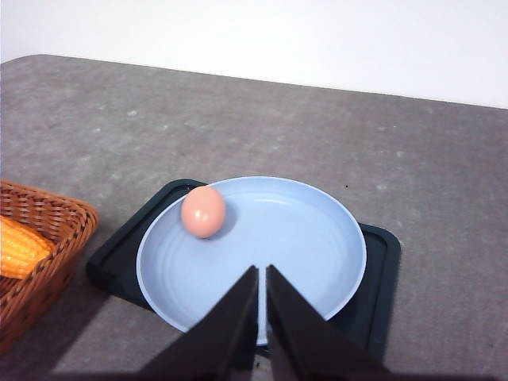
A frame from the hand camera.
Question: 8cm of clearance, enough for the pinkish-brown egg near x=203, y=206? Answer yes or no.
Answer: yes

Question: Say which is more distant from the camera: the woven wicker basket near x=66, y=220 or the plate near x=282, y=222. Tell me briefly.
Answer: The plate, by depth.

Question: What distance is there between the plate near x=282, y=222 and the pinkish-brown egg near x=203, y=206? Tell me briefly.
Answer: I'd say 8.4cm.

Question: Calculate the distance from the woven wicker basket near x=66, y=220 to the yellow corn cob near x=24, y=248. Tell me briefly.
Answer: ~3.9cm

